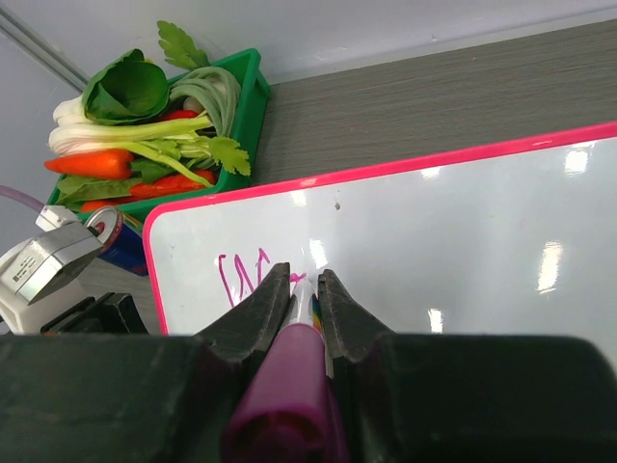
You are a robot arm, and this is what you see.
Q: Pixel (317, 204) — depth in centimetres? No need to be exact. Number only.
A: 20
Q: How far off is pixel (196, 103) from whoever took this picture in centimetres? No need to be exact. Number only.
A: 49
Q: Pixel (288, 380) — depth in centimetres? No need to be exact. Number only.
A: 6
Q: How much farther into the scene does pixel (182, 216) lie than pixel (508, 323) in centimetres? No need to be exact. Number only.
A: 8
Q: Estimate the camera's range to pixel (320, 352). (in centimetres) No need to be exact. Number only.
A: 8
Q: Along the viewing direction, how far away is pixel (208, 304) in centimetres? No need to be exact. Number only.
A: 24
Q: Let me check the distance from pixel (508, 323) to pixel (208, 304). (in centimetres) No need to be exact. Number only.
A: 17
